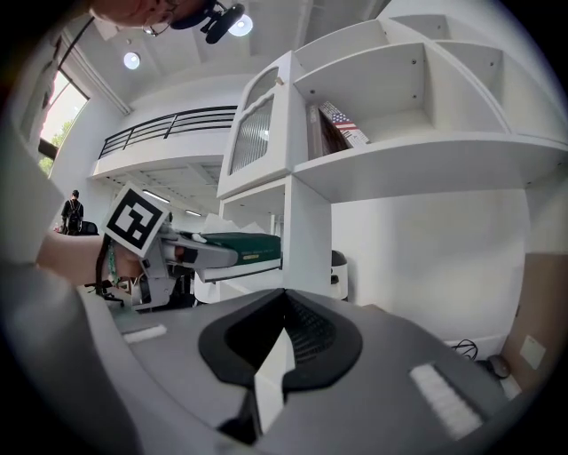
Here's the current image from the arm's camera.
The camera is separated from point <327, 302> by 8.1cm.
Out of point <249, 163> and point <186, 183>, the one further from the camera is point <186, 183>.
Looking through the camera, point <386, 186> is about 25.9cm away.
When point <358, 210> and point <288, 344> are compared by camera distance, the farther is point <358, 210>.
The depth of the held pack at <240, 248> is 20.9cm.
Point <288, 344> and the held pack at <240, 248> are 21.2cm apart.
